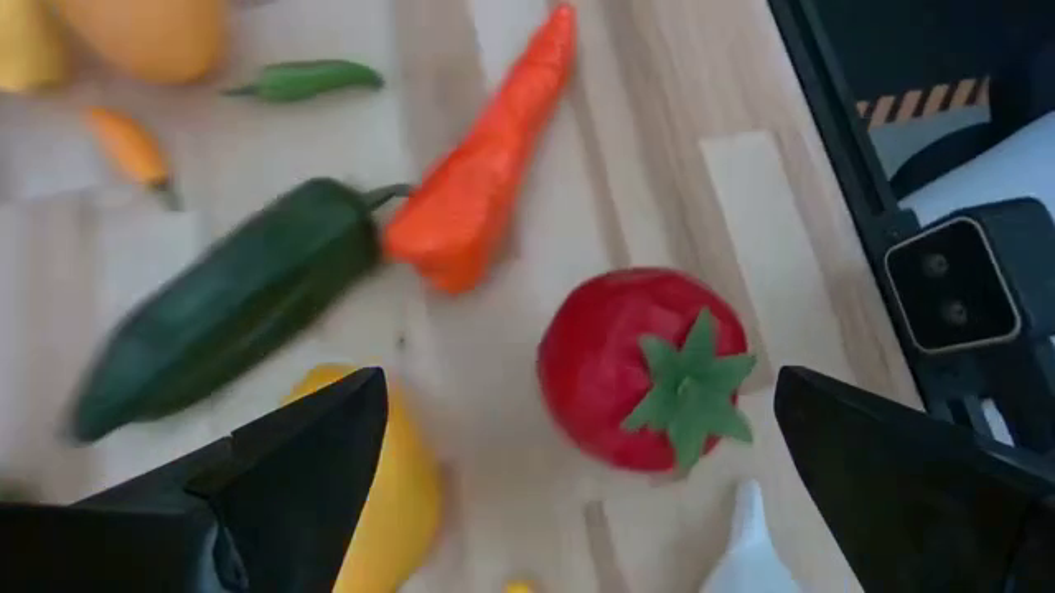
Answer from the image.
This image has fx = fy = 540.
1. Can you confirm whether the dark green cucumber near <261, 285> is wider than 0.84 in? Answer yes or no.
Yes.
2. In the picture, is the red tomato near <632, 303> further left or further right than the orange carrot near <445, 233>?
right
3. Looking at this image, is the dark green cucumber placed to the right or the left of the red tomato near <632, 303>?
left
